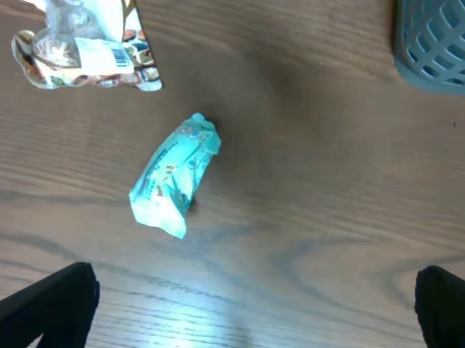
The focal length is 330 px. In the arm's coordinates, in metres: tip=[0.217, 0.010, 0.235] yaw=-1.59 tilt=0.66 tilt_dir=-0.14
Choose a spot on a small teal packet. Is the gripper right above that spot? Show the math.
Small teal packet: pixel (175, 173)
Where the gripper would land: (231, 245)
Offset right in the image ≈ -0.053 m
Offset up in the image ≈ 0.065 m
Image right, in the arm's axes = (cos(yaw), sin(yaw)) = (cos(-1.59), sin(-1.59)) = (-0.019, -1.000)
Image up, in the arm's axes = (-sin(yaw), cos(yaw)) = (1.000, -0.019)
Move = offset right · image right + offset up · image up = -0.053 · (-0.019, -1.000) + 0.065 · (1.000, -0.019) = (0.066, 0.052) m
Target = tip + move = (0.217, 0.010) + (0.066, 0.052) = (0.283, 0.062) m
Distance to move = √(0.066² + 0.052²) = 0.084 m
Lined up (within 0.02 m)? 0.084 ≥ 0.02, so no
